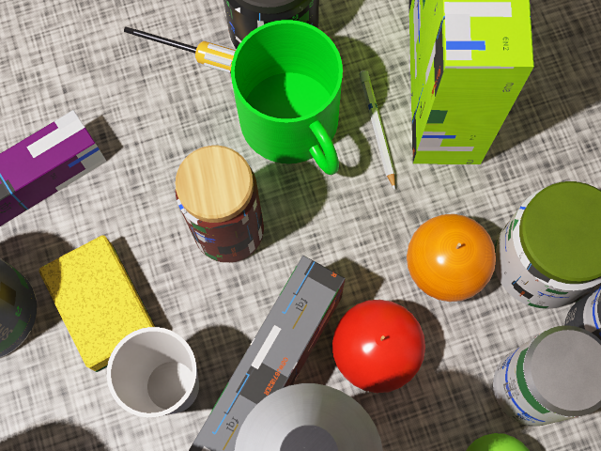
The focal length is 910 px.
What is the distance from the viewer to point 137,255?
805mm

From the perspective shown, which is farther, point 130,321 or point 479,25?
point 130,321

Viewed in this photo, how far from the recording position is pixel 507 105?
0.70m

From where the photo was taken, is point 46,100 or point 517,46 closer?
point 517,46

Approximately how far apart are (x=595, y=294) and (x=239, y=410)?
29.0 cm

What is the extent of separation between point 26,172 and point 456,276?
14.72 inches

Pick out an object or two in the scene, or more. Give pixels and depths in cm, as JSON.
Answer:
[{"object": "jar", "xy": [220, 203], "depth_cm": 67.2}, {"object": "can", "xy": [550, 377], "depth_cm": 65.3}]

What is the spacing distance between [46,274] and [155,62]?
0.23m

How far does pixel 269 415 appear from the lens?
0.52 metres

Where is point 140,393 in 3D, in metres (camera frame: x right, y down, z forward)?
(-0.131, 0.137, 0.741)

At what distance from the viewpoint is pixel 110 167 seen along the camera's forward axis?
82.8cm

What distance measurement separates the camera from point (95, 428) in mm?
764

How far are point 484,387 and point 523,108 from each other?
0.856 feet

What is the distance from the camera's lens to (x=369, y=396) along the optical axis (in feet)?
2.53

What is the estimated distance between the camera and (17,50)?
860mm

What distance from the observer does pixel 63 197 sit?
2.690 feet

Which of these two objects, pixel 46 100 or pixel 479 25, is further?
pixel 46 100

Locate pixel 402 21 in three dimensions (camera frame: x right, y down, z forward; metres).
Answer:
(0.097, -0.195, 0.866)
